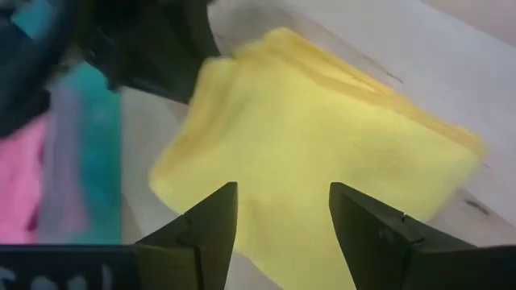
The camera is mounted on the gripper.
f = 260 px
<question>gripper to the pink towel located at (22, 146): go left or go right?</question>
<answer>left</answer>
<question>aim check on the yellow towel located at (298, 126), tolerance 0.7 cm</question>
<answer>No.</answer>
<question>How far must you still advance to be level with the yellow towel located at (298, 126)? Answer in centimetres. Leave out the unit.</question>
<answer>6.4</answer>
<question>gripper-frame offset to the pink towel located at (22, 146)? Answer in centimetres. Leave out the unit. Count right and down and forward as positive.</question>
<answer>-22.7, 2.7, 12.5</answer>
